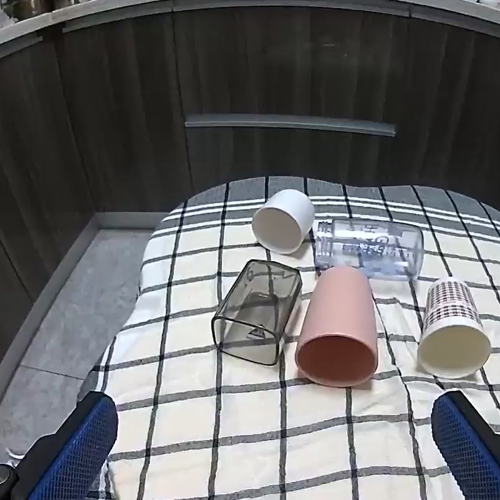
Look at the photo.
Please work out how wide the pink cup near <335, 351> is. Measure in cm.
6.5 cm
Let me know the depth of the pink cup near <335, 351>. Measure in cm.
35.4 cm
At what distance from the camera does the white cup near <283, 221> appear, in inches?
17.8 in
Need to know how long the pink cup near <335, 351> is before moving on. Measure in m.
0.118 m
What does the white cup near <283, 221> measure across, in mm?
64 mm
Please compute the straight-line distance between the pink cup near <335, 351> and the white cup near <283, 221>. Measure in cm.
17.5 cm
